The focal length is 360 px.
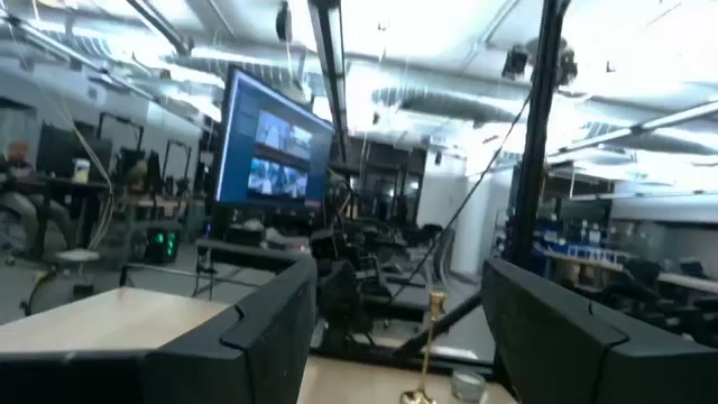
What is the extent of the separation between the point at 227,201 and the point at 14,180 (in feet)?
13.664

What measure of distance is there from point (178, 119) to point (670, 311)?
18.769 ft

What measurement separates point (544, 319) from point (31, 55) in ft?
19.116

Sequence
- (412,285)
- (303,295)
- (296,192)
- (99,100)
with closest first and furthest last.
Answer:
(303,295)
(412,285)
(296,192)
(99,100)

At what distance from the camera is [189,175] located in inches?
207.80

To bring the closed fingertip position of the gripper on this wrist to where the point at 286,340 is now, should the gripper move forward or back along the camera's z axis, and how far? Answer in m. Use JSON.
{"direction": "back", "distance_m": 0.032}

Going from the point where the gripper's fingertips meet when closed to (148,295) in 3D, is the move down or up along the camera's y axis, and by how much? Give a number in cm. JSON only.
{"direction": "down", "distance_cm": 10.5}

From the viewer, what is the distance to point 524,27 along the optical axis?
3.654 metres

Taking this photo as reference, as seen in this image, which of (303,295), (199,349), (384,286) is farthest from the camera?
(384,286)

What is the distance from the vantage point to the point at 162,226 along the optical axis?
496.0cm

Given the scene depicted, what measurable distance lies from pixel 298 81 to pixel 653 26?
3714 mm

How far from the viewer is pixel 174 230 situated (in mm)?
5116

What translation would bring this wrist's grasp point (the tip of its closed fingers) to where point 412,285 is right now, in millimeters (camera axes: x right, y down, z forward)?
(172, 270, 1205)

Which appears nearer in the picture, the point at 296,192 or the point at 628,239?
the point at 296,192

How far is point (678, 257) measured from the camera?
4582mm

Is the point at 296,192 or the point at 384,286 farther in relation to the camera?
the point at 296,192

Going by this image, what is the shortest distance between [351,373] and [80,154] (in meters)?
4.843

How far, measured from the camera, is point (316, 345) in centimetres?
75.5

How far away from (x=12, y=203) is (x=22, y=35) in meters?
1.906

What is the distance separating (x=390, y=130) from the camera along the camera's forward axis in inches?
206.12

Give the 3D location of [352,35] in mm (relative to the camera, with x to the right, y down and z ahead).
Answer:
(-103, -1922, 4082)

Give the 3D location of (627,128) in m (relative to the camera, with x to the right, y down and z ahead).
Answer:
(3.408, -0.989, 4.606)

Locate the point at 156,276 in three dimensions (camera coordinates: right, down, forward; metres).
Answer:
(-2.482, 0.857, 4.354)

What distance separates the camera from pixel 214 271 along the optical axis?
3.852 feet

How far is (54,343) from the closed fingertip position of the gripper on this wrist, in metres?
0.367

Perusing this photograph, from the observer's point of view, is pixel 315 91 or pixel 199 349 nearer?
pixel 199 349

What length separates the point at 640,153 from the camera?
5152mm
